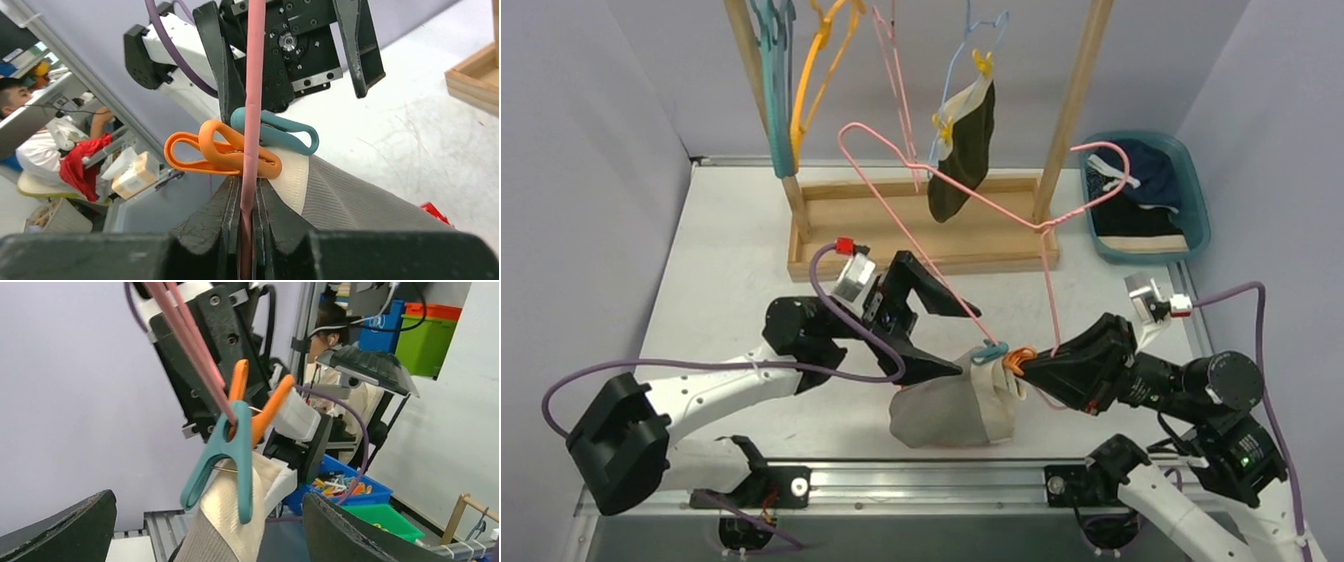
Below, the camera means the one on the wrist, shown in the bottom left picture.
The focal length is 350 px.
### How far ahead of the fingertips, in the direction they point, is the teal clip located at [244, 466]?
1.7cm

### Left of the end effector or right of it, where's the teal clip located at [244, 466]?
right

